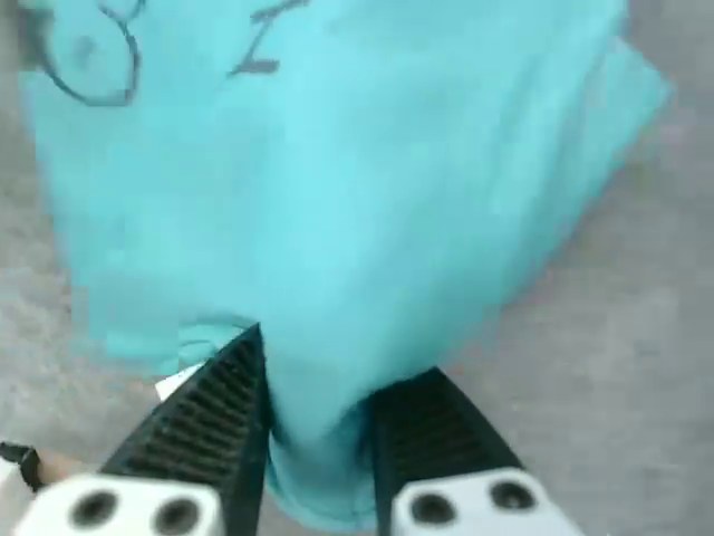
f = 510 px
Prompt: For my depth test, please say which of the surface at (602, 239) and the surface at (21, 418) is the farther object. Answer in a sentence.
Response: I'd go with the surface at (21, 418).

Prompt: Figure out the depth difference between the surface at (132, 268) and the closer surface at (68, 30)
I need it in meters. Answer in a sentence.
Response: Depth difference is 0.027 m.

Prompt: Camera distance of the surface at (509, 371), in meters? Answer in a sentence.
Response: The depth is 0.193 m.

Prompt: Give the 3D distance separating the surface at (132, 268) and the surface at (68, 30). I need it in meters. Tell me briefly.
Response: Estimated: 0.074 m.

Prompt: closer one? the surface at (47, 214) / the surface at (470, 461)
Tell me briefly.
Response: Should be the surface at (470, 461).

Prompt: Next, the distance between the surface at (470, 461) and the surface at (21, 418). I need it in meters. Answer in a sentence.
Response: It comes to 0.207 m.

